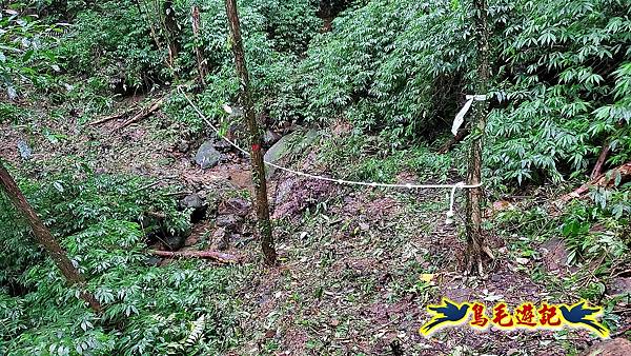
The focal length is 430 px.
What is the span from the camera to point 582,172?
4.03 meters

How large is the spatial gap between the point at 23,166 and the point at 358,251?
638cm

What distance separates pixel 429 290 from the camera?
354cm

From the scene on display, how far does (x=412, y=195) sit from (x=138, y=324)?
3.25 metres

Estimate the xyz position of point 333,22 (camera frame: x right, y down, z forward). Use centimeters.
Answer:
(40, -339, 945)

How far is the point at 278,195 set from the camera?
660 cm

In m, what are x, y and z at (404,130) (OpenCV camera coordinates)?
(1.31, -0.71, 6.38)

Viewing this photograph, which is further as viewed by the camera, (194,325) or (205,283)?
(205,283)

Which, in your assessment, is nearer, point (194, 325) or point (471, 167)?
point (471, 167)

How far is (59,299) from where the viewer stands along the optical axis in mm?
4059

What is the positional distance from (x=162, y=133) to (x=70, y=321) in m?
6.13

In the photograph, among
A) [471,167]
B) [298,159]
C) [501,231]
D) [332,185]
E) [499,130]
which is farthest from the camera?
[298,159]

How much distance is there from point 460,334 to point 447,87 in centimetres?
366

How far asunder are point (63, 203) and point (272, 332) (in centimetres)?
336

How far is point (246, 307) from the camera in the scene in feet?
14.2

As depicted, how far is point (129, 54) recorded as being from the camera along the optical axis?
10445 millimetres

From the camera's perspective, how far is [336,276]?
4.23m

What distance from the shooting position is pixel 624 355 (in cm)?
220

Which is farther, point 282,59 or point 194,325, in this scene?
point 282,59

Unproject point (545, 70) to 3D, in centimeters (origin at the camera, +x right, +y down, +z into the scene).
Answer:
(255, -119, 479)

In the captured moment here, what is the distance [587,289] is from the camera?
297cm

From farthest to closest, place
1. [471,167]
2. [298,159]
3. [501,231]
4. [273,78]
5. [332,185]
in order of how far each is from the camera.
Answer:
[273,78] → [298,159] → [332,185] → [501,231] → [471,167]

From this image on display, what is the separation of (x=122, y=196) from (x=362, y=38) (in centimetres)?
455
